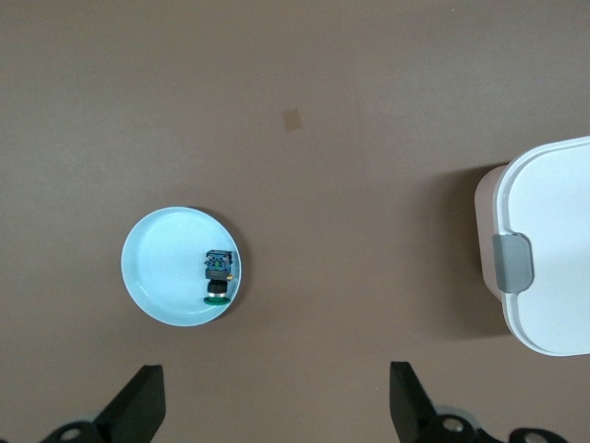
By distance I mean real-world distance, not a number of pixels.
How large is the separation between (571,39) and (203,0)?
0.513 meters

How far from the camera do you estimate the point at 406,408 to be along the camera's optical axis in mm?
120

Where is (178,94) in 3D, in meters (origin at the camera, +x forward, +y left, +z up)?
(0.566, 0.171, 0.186)

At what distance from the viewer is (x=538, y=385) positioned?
57.6 cm

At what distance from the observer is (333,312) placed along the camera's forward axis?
23.16 inches

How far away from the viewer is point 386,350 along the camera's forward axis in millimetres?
589

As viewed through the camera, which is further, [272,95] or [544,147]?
[272,95]

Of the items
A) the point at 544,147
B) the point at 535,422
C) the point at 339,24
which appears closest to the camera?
the point at 544,147

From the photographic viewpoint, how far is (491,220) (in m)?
0.424

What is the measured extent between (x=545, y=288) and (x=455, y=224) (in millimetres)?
171

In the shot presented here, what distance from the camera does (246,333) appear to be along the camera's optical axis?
604mm

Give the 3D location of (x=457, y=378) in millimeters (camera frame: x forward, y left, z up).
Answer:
(585, -253, -244)

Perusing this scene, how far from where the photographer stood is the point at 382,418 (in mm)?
603

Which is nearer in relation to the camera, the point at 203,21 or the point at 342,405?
the point at 203,21

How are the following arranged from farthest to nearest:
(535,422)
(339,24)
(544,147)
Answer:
(535,422) > (339,24) > (544,147)

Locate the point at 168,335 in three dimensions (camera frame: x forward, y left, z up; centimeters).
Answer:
(61.6, 20.3, -18.4)

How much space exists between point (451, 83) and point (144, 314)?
22.81 inches

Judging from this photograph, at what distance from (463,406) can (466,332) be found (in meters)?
0.123

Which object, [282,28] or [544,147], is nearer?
[544,147]

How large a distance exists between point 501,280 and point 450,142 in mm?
222

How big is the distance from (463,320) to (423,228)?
0.512 ft

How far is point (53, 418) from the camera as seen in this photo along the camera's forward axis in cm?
65.1

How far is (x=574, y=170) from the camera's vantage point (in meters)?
0.384
